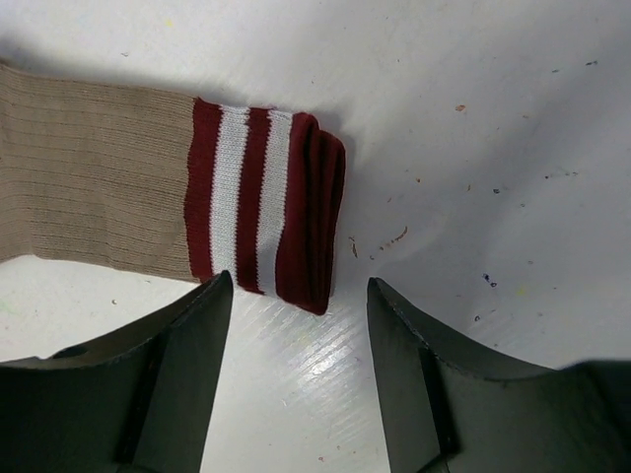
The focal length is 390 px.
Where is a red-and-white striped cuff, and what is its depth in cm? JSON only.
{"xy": [266, 171], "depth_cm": 14.6}
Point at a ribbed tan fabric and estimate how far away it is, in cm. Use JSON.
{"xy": [95, 174], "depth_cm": 17.2}
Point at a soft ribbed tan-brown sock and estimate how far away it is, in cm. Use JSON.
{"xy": [139, 179], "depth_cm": 16.6}
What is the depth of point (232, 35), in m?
0.144
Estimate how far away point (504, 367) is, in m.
0.067
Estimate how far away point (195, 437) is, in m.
0.108
